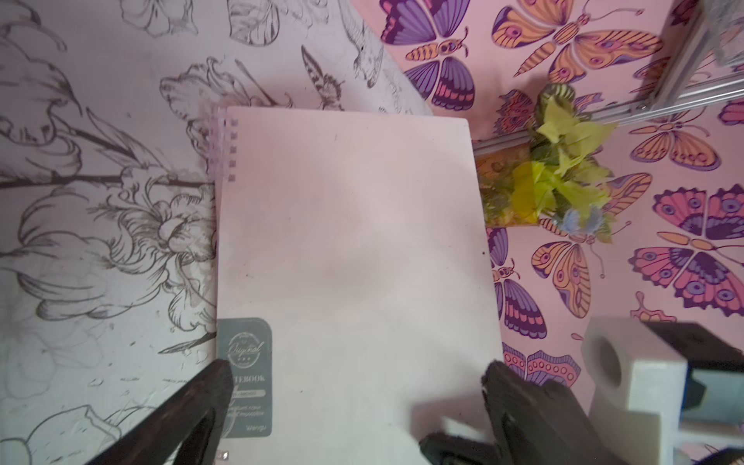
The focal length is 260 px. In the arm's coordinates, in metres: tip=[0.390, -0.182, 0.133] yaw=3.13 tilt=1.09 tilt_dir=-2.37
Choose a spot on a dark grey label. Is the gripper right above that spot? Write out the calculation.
Dark grey label: at (244, 334)
Going straight down, the gripper lands at: (206, 338)
Offset right in the picture ≈ 0.014 m
Offset up in the picture ≈ 0.002 m
Picture right, in the arm's axes = (cos(yaw), sin(yaw)) = (cos(3.13), sin(3.13)) = (-1.000, 0.012)
Picture up, in the arm's axes = (-sin(yaw), cos(yaw)) = (-0.012, -1.000)
Move = offset right * picture right + offset up * picture up = 0.014 * (-1.000, 0.012) + 0.002 * (-0.012, -1.000) = (-0.014, -0.002) m
Target = tip + move = (0.390, -0.182) + (-0.014, -0.002) = (0.376, -0.184) m
Distance to move = sqrt((-0.014)^2 + (-0.002)^2) = 0.014 m
Lined up (within 0.02 m)? 0.014 < 0.02, so yes
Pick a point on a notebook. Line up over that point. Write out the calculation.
Notebook: at (360, 338)
Going straight down, the gripper lands at: (206, 338)
Offset right in the picture ≈ 0.063 m
Offset up in the picture ≈ -0.001 m
Picture right, in the arm's axes = (cos(yaw), sin(yaw)) = (cos(3.13), sin(3.13)) = (-1.000, 0.012)
Picture up, in the arm's axes = (-sin(yaw), cos(yaw)) = (-0.012, -1.000)
Move = offset right * picture right + offset up * picture up = 0.063 * (-1.000, 0.012) + (-0.001) * (-0.012, -1.000) = (-0.063, 0.002) m
Target = tip + move = (0.390, -0.182) + (-0.063, 0.002) = (0.327, -0.180) m
Distance to move = sqrt((-0.063)^2 + 0.002^2) = 0.063 m
Lined up already (within 0.02 m)? 0.063 >= 0.02, so no
